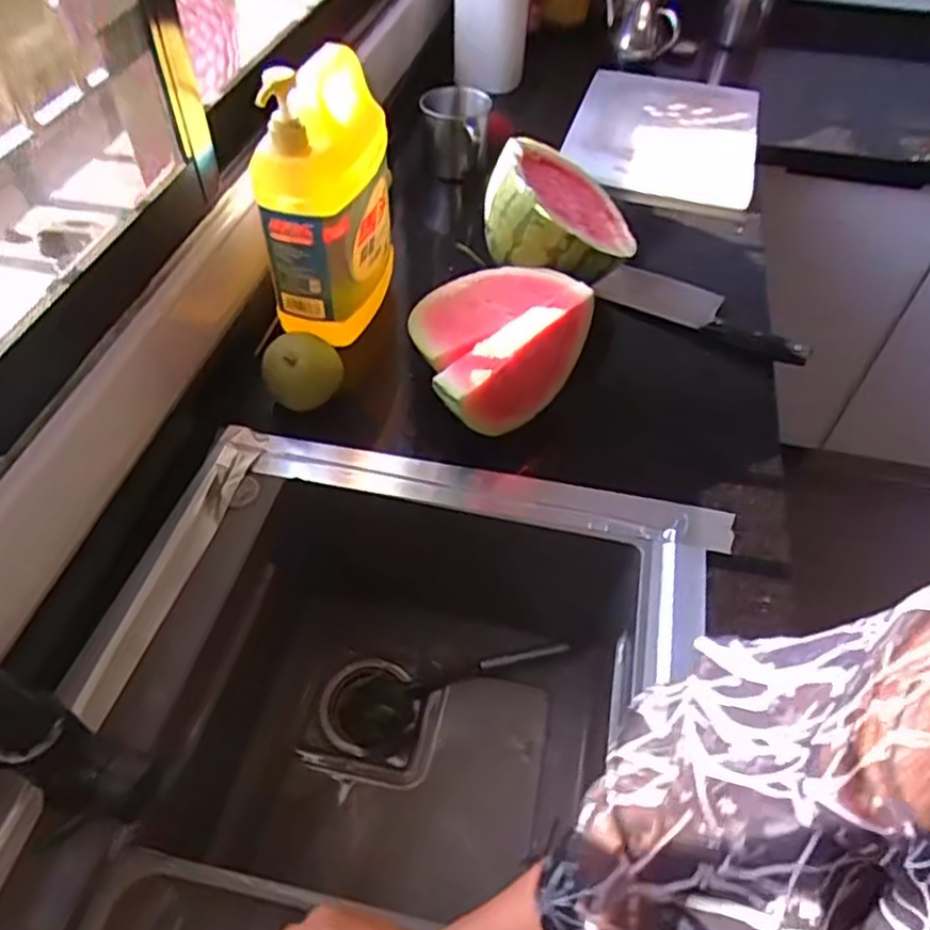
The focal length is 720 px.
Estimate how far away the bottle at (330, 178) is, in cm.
75.3
